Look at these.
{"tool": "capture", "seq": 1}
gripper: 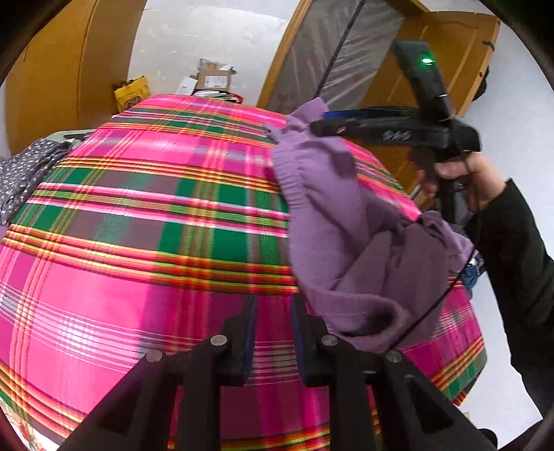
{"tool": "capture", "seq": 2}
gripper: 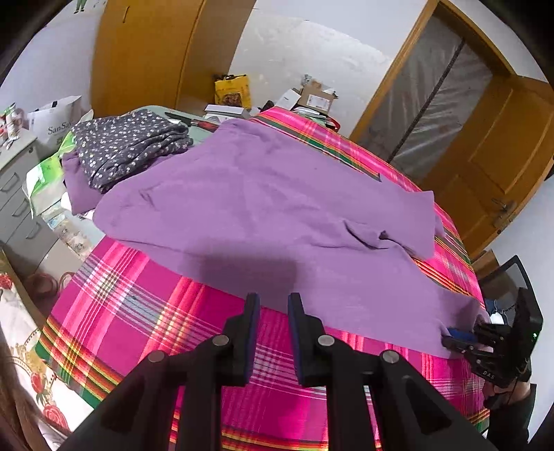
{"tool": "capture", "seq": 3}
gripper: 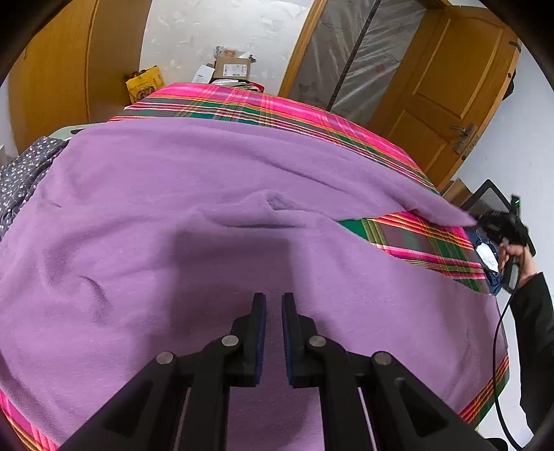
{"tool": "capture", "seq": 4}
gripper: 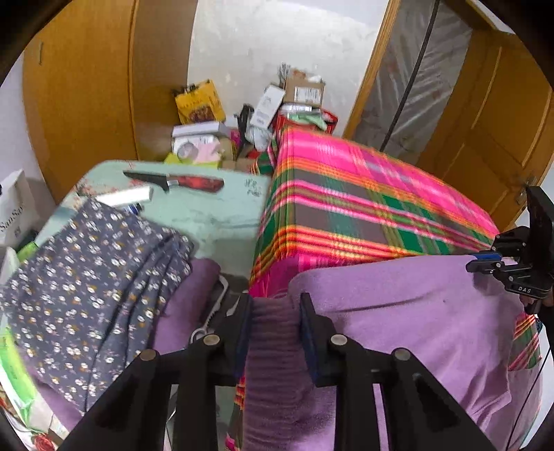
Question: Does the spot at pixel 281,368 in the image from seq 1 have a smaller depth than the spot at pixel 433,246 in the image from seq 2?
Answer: Yes.

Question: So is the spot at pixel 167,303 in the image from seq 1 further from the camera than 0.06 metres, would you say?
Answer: Yes.

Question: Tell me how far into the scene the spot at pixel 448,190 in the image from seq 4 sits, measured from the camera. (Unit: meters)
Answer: Around 0.414 metres.

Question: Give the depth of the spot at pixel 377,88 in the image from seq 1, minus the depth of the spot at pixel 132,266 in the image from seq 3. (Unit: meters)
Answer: 1.093 metres.

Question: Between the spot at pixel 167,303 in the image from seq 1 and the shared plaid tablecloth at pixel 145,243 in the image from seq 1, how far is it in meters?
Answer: Around 0.061 metres.

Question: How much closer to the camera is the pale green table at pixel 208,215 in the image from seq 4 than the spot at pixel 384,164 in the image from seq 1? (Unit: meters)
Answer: 0.750 metres.

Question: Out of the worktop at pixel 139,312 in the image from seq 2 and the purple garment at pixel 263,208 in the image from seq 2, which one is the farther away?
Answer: The purple garment.

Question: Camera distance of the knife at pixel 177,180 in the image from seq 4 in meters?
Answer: Around 0.383 metres.

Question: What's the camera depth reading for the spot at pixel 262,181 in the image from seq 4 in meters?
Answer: Around 0.447 metres.

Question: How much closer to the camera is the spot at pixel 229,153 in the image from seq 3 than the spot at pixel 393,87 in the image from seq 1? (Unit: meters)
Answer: 0.790 metres.

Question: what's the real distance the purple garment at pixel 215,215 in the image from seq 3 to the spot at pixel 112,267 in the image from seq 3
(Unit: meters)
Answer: Around 0.085 metres.

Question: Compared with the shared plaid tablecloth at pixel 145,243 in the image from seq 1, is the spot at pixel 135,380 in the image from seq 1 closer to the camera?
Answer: Yes.

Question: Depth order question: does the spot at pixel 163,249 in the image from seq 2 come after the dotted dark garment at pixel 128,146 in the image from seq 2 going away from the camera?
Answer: No.

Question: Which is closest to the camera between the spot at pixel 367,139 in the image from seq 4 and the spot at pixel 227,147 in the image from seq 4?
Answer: The spot at pixel 227,147 in the image from seq 4.

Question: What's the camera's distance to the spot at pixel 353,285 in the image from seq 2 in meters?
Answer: Around 0.222 metres.

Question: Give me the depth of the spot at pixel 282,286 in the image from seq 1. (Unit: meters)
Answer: Around 0.185 metres.

